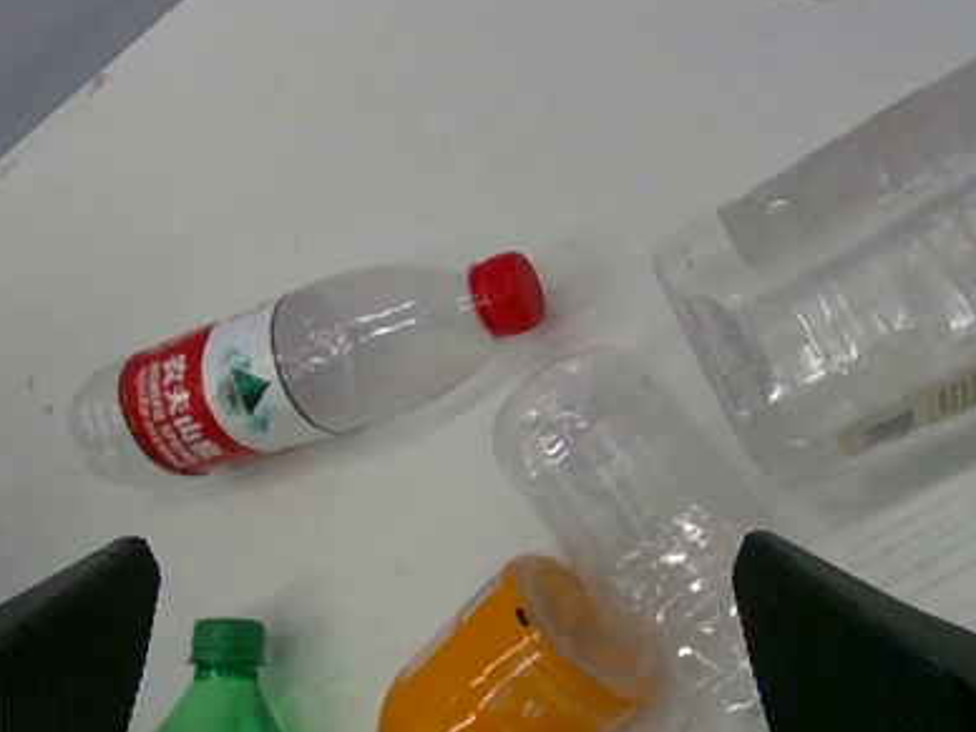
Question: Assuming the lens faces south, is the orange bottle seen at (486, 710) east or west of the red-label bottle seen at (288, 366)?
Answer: West

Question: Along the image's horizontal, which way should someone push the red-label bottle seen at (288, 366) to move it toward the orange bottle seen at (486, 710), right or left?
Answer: Right

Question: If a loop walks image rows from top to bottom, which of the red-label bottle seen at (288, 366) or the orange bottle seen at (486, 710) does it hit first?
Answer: The red-label bottle

